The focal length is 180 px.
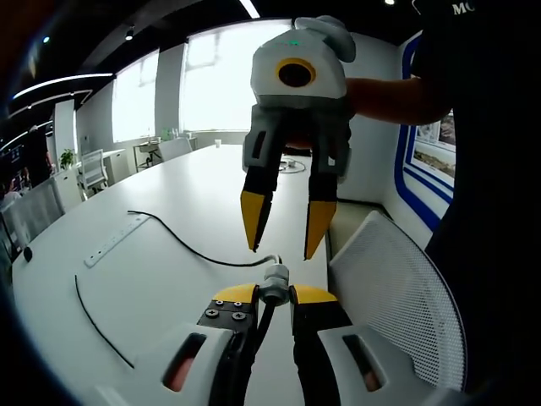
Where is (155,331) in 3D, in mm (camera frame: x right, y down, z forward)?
(-205, 218, 198)

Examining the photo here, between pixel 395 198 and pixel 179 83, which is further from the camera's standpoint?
pixel 179 83

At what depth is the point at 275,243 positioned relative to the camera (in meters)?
0.46

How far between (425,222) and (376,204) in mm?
1146

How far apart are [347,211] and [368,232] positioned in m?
2.15

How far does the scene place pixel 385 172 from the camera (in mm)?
2125

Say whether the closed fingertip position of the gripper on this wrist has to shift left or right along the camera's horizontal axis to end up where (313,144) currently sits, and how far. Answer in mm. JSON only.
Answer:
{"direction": "right", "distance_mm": 31}

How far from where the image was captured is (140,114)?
8.445 feet

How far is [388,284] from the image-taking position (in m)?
0.22

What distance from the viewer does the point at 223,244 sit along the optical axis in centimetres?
44.0

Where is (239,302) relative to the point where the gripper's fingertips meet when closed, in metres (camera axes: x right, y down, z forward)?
(-0.022, -0.006, -0.030)

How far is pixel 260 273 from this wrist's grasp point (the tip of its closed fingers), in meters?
0.26

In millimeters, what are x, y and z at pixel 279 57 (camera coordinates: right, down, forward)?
(4, -99, 91)

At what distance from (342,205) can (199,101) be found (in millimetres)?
2731

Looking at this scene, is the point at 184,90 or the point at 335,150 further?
the point at 184,90

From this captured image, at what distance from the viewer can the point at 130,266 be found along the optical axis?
315mm

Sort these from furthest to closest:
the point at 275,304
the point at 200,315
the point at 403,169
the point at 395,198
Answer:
1. the point at 395,198
2. the point at 403,169
3. the point at 200,315
4. the point at 275,304

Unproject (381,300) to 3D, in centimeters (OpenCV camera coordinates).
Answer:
(17.5, 15.5, 22.0)

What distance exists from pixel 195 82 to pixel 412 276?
3.22 meters

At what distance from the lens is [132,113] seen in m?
2.60

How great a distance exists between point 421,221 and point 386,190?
0.94m

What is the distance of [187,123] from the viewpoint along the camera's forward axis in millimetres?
2502

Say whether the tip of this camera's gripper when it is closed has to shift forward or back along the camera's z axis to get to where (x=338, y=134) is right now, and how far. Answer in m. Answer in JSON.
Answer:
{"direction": "forward", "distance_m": 0.024}

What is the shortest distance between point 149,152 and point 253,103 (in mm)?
2036

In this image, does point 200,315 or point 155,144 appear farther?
point 155,144

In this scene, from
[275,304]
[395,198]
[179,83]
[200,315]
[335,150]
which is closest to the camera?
[275,304]

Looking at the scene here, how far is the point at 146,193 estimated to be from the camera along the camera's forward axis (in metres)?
0.69
